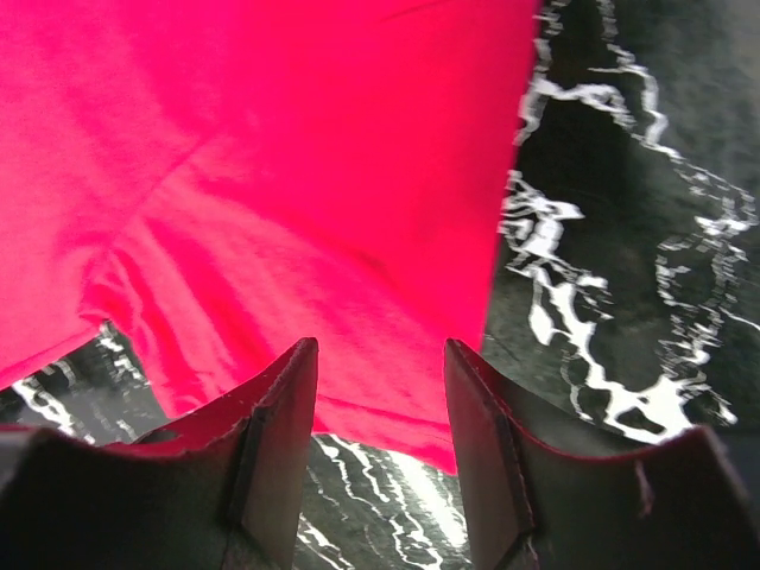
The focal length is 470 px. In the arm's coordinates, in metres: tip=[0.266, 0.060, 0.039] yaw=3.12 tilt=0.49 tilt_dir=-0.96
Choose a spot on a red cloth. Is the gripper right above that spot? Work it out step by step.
Red cloth: pixel (244, 177)
Where the gripper would land: (404, 305)
Offset right in the image ~ -0.059 m
Offset up in the image ~ 0.045 m
Image right, in the arm's axes = (cos(yaw), sin(yaw)) = (cos(3.12), sin(3.12)) = (-1.000, 0.022)
Image up, in the arm's axes = (-sin(yaw), cos(yaw)) = (-0.022, -1.000)
Move = offset right * image right + offset up * image up = -0.059 * (-1.000, 0.022) + 0.045 * (-0.022, -1.000) = (0.058, -0.046) m
Goal = tip + move = (0.266, 0.060) + (0.058, -0.046) = (0.324, 0.014) m
Length of the move = sqrt(0.058**2 + (-0.046)**2) = 0.074 m
Lined up (within 0.02 m)? 0.074 >= 0.02, so no
